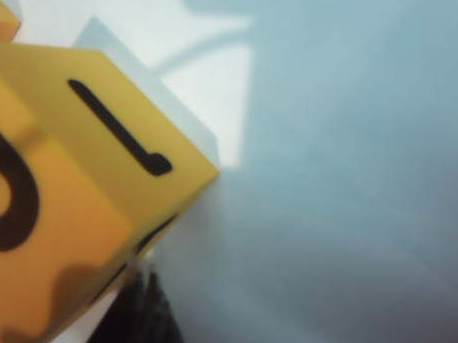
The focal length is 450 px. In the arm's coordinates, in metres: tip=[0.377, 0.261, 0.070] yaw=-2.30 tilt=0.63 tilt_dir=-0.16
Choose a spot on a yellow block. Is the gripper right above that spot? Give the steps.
Yellow block: at (33, 173)
Going straight down, the gripper lands at: (198, 239)
Gap right in the picture: about -0.013 m
Gap up in the picture: about 0.025 m
Picture right, in the arm's axes = (cos(yaw), sin(yaw)) = (cos(-2.30), sin(-2.30)) = (-0.666, -0.746)
Picture up, in the arm's axes = (-sin(yaw), cos(yaw)) = (0.746, -0.666)
Move = gap right * picture right + gap up * picture up = -0.013 * (-0.666, -0.746) + 0.025 * (0.746, -0.666) = (0.027, -0.007) m
Goal = tip + move = (0.377, 0.261) + (0.027, -0.007) = (0.404, 0.254) m
Length of the move = sqrt(0.027^2 + (-0.007)^2) = 0.028 m
Lined up (within 0.02 m)? 0.028 >= 0.02, so no
